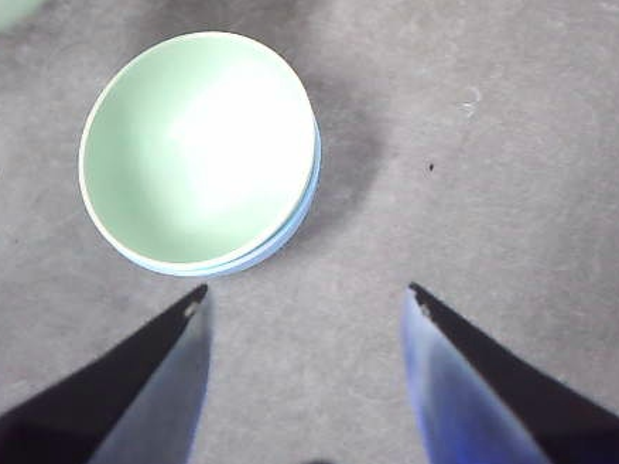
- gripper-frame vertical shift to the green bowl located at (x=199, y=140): down: 2 inches
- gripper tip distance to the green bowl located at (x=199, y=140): 11 inches
